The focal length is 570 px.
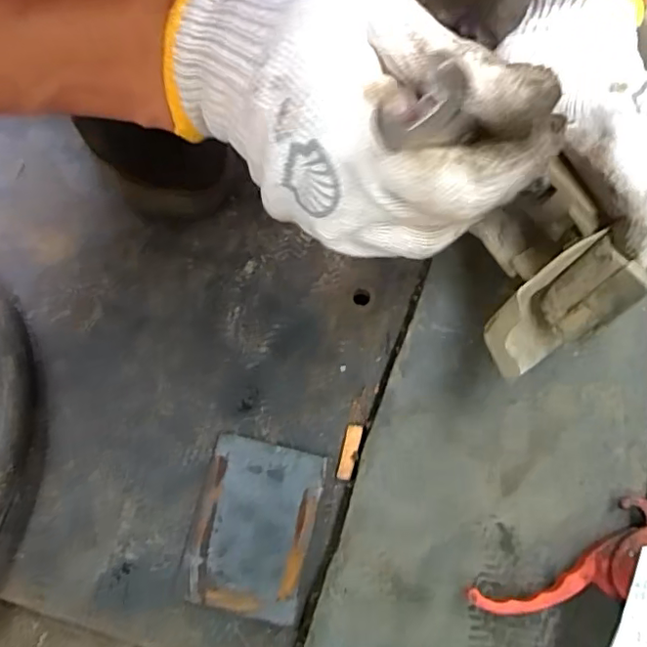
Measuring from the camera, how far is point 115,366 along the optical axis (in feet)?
1.252

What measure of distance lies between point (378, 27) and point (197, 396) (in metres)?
0.254

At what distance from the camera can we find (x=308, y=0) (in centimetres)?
19.7

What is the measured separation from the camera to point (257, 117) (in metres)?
0.211

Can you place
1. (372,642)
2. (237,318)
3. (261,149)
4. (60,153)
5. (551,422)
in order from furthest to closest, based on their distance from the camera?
(60,153) → (237,318) → (551,422) → (372,642) → (261,149)

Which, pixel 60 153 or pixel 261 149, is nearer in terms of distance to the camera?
pixel 261 149

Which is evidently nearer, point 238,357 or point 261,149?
point 261,149

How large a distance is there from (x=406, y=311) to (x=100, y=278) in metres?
0.215

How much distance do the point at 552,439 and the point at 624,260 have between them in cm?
12.4

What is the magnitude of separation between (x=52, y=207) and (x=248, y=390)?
0.203 meters

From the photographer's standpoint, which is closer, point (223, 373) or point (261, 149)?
point (261, 149)

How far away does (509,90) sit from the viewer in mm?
182

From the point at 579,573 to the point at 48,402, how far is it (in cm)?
33.5

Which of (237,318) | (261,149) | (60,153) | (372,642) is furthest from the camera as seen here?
(60,153)

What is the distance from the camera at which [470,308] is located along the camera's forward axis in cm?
37.2

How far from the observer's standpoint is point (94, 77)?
23.3 centimetres

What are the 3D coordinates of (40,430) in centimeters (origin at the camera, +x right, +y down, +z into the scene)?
(-18.2, 6.9, 36.5)

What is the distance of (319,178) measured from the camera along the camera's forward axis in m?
0.208

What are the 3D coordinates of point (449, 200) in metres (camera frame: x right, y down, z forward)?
(0.043, -0.042, 0.193)

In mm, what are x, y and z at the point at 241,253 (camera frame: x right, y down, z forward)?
(-58, -50, 404)

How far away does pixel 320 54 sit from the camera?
19.3 cm

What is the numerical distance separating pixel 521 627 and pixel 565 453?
10.1 cm

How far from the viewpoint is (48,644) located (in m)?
0.342
